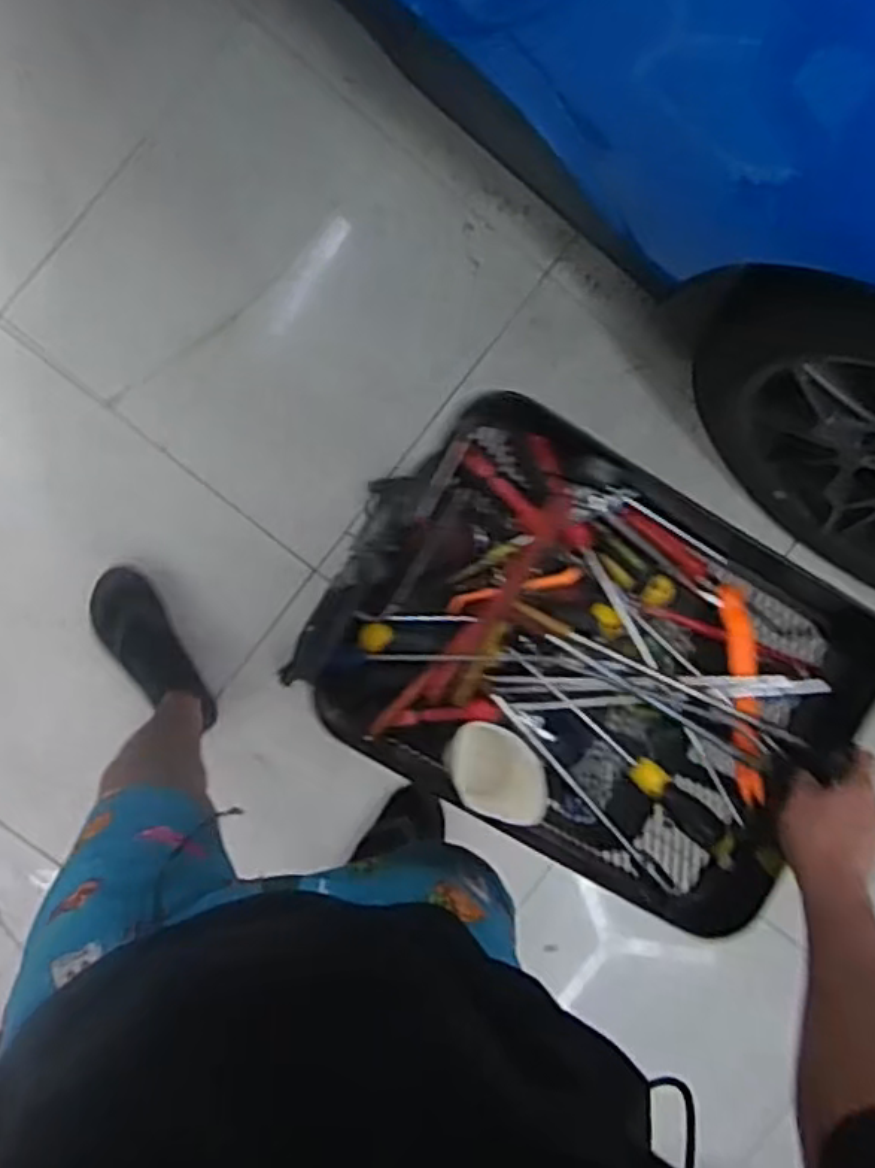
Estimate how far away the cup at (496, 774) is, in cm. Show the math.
Endpoints: (496, 724), (496, 822)
Actual size ≈ 8.1 cm
Size in pixels = 822 - 724 = 98 px
Focal length ≈ 930 px
Depth = focal length * actual size / size in pixels = 930 * 8.1 / 98 = 76.9 cm
